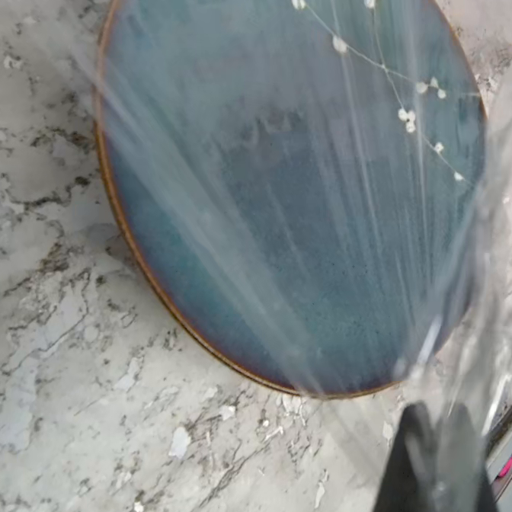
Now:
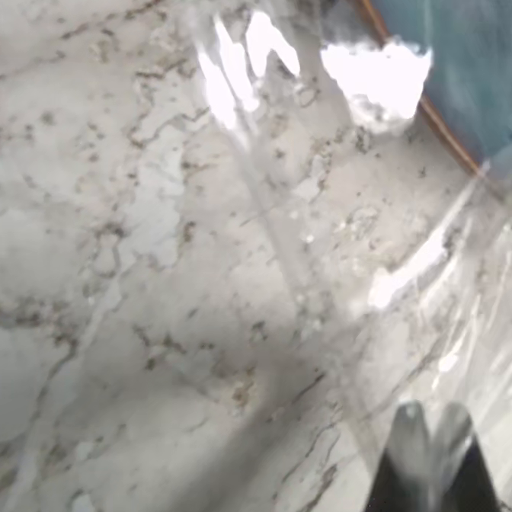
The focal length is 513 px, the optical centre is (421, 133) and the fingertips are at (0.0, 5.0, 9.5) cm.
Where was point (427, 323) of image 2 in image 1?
[217, 463]
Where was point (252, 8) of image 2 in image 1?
[91, 271]
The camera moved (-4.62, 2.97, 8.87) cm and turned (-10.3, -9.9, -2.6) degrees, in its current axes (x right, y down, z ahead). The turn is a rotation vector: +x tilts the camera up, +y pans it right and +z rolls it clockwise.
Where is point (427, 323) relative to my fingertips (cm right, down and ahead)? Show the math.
Same point in image 1: (217, 463)
Lens distortion: small
Corrected for the turn = (217, 463) rotated by (10.3, 9.9, 2.6) degrees = (316, 326)
Disparity in x = 316 - 427 = -111 px
Pixels from centre = 316 - 421 = -105 px
Depth = (focal length * move right - pixels from centre * move ahead) / disparity = (513 * (-4.62) - (-105) * 8.87) / (-111) = (-2370.06 - (-931.35)) / (-111) = -1438.71 / (-111) = 13.0 cm
Right of the camera ~ 0.1 cm
Down from the camera ~ 4.5 cm
From the fingertips = (right, down, depth) - fingertips = (0.1, 4.5, 13.0) - (0.0, 5.0, 9.5) = (0.1, -0.5, 3.5) cm
If I closed now, would that point be between the fingertips? no
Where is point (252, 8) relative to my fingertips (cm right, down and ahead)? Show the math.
Same point in image 1: (91, 271)
Lens distortion: small, but non-square pixels can throw off triangulation
Depth ~ 10.5 cm
Right of the camera ~ -3.5 cm
Down from the camera ~ -2.4 cm
From the fingertips = (right, down, depth) - fingertips = (-3.5, -2.4, 10.5) - (0.0, 5.0, 9.5) = (-3.5, -7.4, 1.0) cm
If I closed now, would that point be between the fingertips? no
